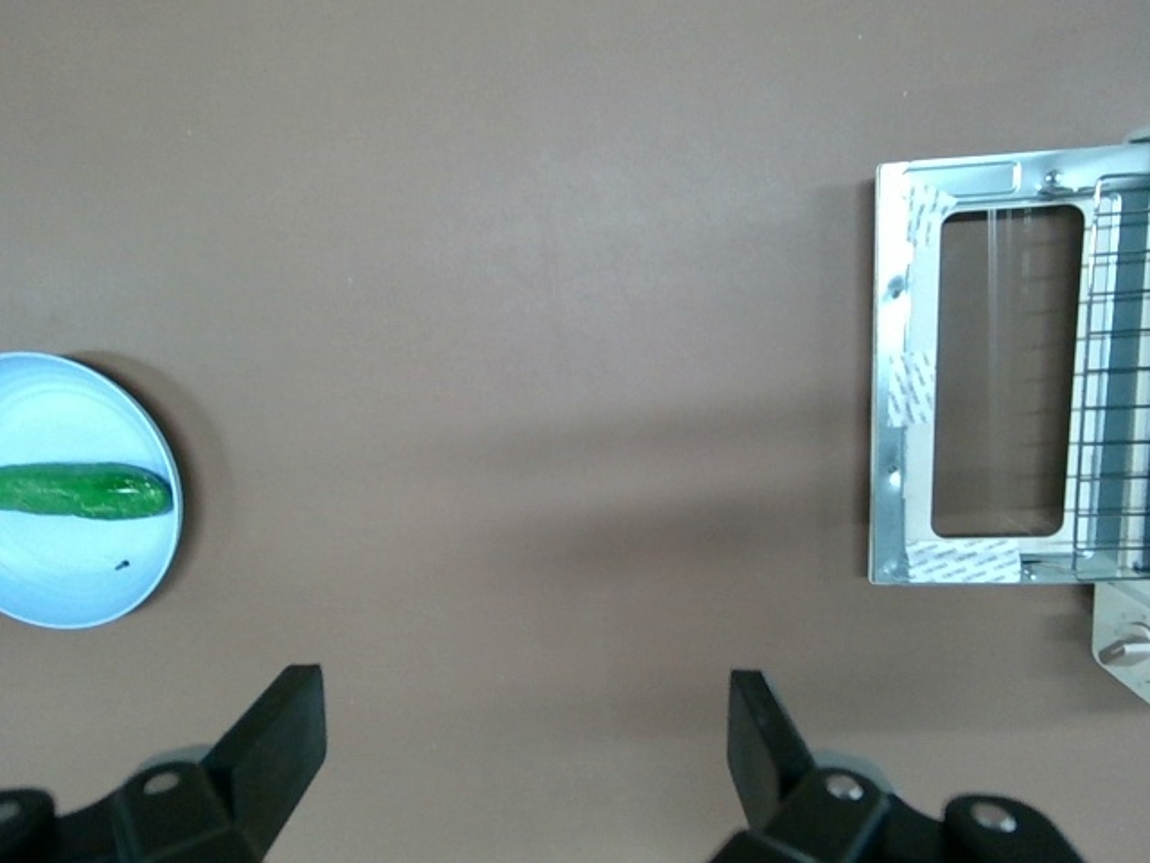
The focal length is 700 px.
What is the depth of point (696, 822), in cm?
58.0
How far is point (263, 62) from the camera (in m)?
0.503
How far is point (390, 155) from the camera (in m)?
0.507
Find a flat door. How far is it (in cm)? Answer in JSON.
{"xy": [899, 376], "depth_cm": 47.0}
